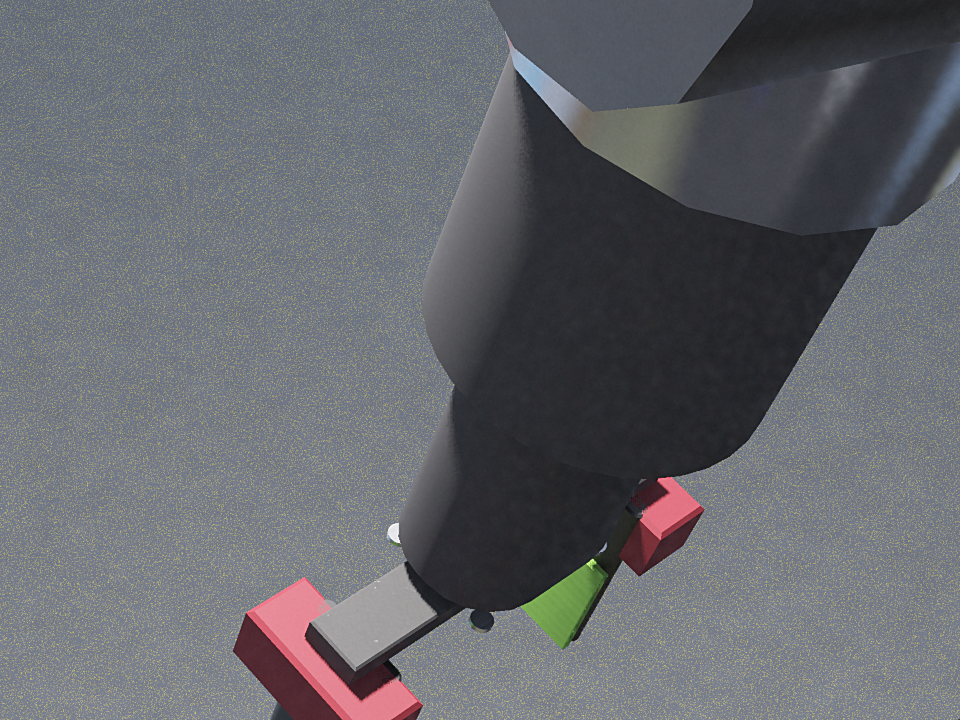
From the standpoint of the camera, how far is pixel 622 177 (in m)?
0.299

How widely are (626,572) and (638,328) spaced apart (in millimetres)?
2027

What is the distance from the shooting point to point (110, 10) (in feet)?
12.317

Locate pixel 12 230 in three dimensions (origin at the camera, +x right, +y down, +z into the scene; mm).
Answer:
(-702, -194, 3028)

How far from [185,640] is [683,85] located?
204.1 centimetres

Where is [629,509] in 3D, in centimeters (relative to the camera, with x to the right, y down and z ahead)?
(3.2, 3.2, 43.3)

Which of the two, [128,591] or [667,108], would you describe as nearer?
[667,108]

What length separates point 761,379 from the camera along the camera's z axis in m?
0.333

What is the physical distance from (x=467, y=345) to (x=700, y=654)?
1904mm

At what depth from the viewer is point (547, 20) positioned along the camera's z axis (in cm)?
27.1

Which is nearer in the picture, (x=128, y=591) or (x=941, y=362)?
(x=128, y=591)

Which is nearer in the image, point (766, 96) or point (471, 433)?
point (766, 96)

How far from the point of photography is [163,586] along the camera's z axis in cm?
230.4

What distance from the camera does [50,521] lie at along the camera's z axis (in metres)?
2.410

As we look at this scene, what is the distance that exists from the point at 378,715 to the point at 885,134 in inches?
6.28

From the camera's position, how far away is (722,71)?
23.9cm

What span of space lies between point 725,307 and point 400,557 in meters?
2.054

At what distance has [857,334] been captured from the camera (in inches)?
108.88

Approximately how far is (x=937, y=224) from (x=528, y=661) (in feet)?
3.873

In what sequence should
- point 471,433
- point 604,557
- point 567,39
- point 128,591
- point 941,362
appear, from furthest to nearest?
point 941,362, point 128,591, point 604,557, point 471,433, point 567,39

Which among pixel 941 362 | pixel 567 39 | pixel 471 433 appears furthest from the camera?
pixel 941 362

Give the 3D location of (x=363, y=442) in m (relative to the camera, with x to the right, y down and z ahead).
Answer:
(-0.147, 0.104, 2.549)

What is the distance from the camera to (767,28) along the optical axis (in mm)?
232
